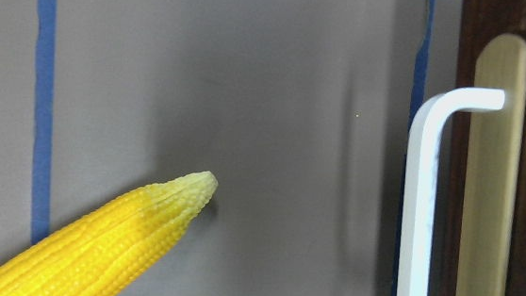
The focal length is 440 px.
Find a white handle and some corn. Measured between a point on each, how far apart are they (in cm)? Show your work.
White handle: pixel (435, 112), depth ≈ 15.9 cm
Corn: pixel (55, 284), depth ≈ 23.0 cm
Difference in the image plane ≈ 19.4 cm
Depth difference = 23.0 - 15.9 = 7.1 cm
Distance = sqrt(difference in the image plane^2 + depth difference^2) = sqrt(19.4^2 + 7.1^2) = 20.7 cm
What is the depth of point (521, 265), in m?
0.162
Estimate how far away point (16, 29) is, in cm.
25.1
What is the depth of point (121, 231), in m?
0.241
